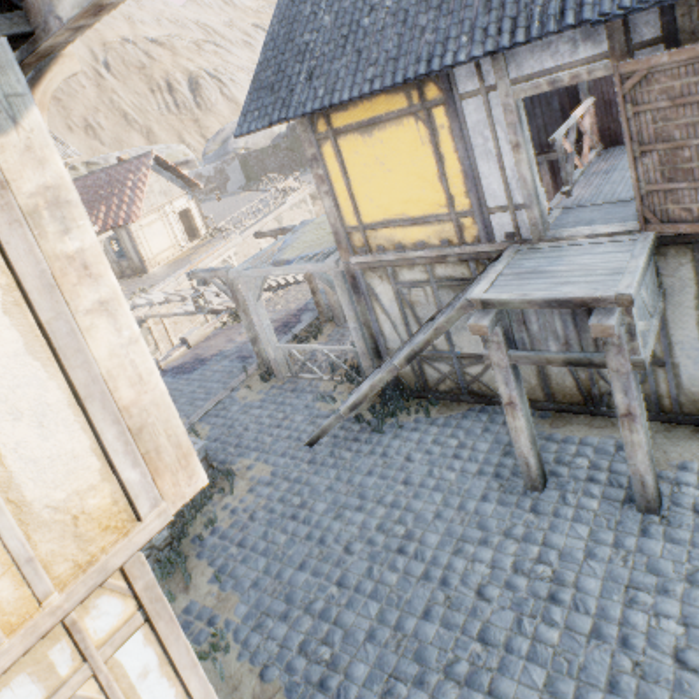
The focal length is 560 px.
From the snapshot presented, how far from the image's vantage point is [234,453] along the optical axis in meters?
11.7

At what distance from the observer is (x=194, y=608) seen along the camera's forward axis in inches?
336

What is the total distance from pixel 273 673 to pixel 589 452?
5.34 metres

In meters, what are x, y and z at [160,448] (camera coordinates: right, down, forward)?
(-1.23, 0.62, 3.62)

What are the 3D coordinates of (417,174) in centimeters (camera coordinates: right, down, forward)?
(107, -287, 895)

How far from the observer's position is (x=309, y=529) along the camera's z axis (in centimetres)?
927

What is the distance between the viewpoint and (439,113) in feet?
26.9

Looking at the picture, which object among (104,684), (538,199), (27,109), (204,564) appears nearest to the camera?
(27,109)

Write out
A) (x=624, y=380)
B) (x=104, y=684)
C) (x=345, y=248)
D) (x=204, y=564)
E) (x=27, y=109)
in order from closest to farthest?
(x=27, y=109), (x=104, y=684), (x=624, y=380), (x=204, y=564), (x=345, y=248)

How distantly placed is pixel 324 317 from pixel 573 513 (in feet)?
30.1

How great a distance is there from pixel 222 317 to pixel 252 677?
12959 mm

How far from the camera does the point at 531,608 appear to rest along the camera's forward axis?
7.23 meters

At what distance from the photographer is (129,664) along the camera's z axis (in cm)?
382

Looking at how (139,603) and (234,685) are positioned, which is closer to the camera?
(139,603)

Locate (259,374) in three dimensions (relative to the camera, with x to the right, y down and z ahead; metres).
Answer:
(-2.29, 0.55, 13.96)

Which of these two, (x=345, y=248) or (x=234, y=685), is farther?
(x=345, y=248)

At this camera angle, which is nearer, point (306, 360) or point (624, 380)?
point (624, 380)

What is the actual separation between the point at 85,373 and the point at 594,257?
258 inches

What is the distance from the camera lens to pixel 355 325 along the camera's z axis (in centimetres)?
1163

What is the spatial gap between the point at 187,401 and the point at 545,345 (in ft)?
32.0

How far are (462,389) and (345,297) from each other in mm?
2805

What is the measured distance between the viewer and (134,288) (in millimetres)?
27268

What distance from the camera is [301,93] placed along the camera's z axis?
345 inches
